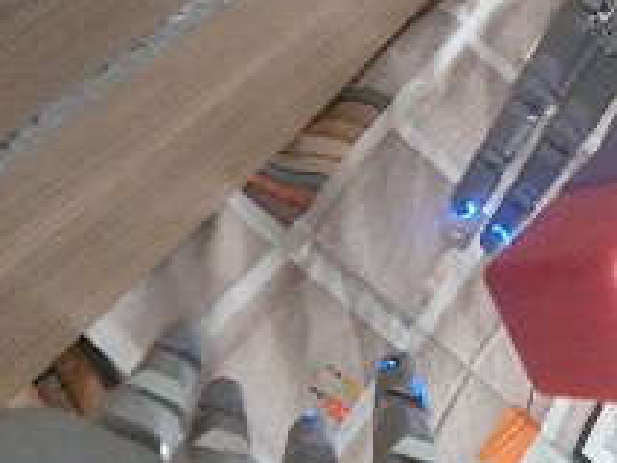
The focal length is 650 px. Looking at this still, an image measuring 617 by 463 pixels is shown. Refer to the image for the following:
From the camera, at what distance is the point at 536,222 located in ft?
0.592

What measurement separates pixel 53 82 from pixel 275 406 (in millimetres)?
326

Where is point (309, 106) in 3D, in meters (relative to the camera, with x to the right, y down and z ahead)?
(0.008, -0.109, 0.678)

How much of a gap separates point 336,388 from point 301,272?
0.364 ft

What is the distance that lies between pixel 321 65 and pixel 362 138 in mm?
90

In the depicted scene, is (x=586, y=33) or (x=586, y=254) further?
(x=586, y=33)

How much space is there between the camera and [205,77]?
0.464m

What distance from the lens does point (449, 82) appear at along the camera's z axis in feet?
2.432

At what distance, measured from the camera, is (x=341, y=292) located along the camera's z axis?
63.6cm

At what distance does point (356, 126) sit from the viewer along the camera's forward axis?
69.9cm

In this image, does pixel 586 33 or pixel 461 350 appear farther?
pixel 461 350

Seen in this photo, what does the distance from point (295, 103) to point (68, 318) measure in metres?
0.258

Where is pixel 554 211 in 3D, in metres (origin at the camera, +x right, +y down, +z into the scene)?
(0.071, -0.006, 0.181)

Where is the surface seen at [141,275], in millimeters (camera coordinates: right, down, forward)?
(-136, 39, 599)

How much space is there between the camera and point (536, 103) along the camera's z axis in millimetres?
271

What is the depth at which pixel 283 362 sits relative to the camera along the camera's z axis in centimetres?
60.5

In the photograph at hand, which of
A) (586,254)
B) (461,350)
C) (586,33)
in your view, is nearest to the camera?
(586,254)

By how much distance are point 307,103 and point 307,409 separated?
0.270m

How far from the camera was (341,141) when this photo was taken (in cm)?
69.3

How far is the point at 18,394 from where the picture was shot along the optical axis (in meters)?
0.548

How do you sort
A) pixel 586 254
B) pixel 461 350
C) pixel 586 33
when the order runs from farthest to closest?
pixel 461 350 > pixel 586 33 > pixel 586 254

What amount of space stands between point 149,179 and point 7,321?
12.3cm
